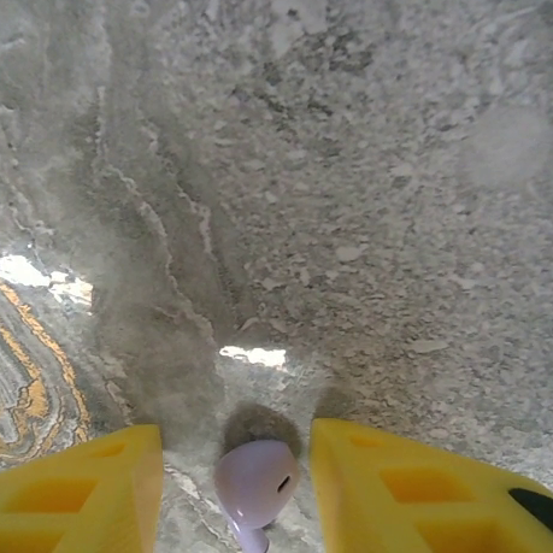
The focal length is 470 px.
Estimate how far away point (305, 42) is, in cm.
6.4
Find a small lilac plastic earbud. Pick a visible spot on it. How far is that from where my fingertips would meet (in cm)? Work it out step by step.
Where the fingertips would meet: pixel (237, 442), depth ≈ 9.3 cm
Small lilac plastic earbud: pixel (258, 475), depth ≈ 8.6 cm
Forward = object depth − fingertip depth = 8.6 − 9.3 = -0.7 cm
Right of the fingertips ≈ 0.4 cm
Down from the fingertips ≈ 0.3 cm
Straight-line distance = √(forward² + right² + down²) = √((-0.7)² + 0.4² + 0.3²) = 0.9 cm
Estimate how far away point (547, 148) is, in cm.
6.6
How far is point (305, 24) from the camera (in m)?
0.06
